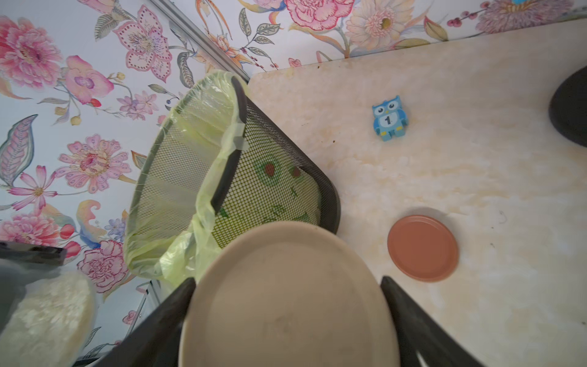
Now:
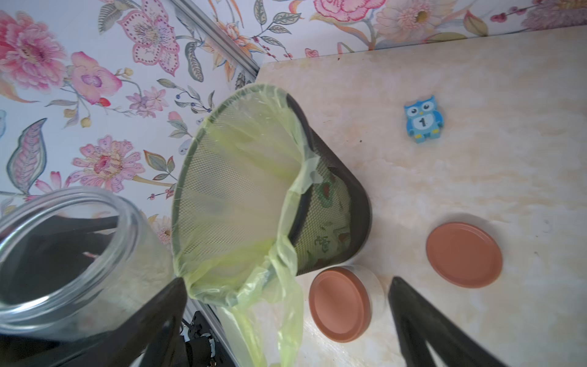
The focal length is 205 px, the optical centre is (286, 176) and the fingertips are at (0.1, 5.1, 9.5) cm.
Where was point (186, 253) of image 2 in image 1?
[139, 234]
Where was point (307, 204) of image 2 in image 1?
[232, 169]
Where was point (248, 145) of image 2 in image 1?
[214, 136]
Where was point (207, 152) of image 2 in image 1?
[175, 142]
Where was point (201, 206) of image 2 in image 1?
[165, 194]
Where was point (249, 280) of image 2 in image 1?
[173, 244]
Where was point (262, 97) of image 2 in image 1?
[218, 84]
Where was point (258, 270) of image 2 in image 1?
[181, 234]
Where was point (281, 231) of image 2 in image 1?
[203, 194]
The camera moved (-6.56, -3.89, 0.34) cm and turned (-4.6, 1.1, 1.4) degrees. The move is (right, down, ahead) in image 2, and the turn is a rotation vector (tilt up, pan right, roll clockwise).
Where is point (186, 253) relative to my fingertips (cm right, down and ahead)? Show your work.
Same point in image 1: (139, 234)
Lens distortion: small
Corrected for the turn = (139, 234) rotated by (4.6, -1.1, -1.4) degrees = (137, 221)
Parallax in x = 137 − 186 = -49 px
Pixels from centre = 137 − 286 = -149 px
Depth = (focal length × move right − pixels from centre × move ahead) / parallax = (205 × (-6.56) − (-149) × 0.34) / (-49) = (-1344.8 − (-50.66)) / (-49) = -1294.14 / (-49) = 26.4 cm
Right of the camera ≈ -12.9 cm
Down from the camera ≈ 9.2 cm
Offset = (right, down, depth) − fingertips = (-12.9, 9.2, 26.4) − (0.1, 5.1, 9.5) = (-13.0, 4.1, 16.9) cm
Between the fingers? no
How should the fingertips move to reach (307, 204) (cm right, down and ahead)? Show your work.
Same point in image 1: (232, 169)
Lens distortion: small
Corrected for the turn = (232, 169) rotated by (4.6, -1.1, -1.4) degrees = (227, 154)
Parallax in x = 227 − 307 = -80 px
Pixels from centre = 227 − 286 = -59 px
Depth = (focal length × move right − pixels from centre × move ahead) / parallax = (205 × (-6.56) − (-59) × 0.34) / (-80) = (-1344.8 − (-20.06)) / (-80) = -1324.74 / (-80) = 16.6 cm
Right of the camera ≈ 1.6 cm
Down from the camera ≈ 2.1 cm
Offset = (right, down, depth) − fingertips = (1.6, 2.1, 16.6) − (0.1, 5.1, 9.5) = (1.5, -3.0, 7.1) cm
Between the fingers? no
